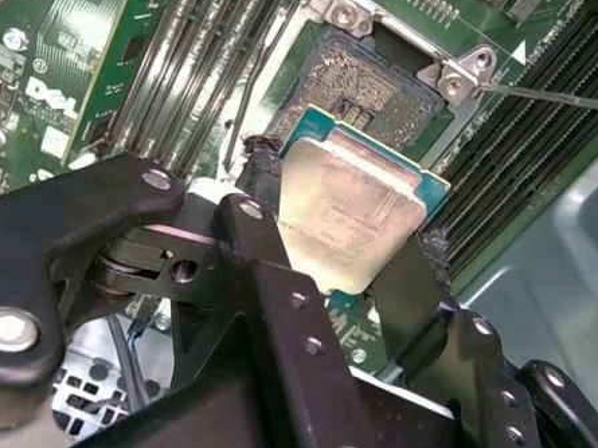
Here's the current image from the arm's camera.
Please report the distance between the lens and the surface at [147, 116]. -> 0.206 m from the camera.
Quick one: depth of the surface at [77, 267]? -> Roughly 0.085 m.
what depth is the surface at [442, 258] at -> 0.145 m or so.
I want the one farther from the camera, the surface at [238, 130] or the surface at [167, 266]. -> The more distant is the surface at [238, 130].
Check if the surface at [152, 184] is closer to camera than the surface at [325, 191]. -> yes
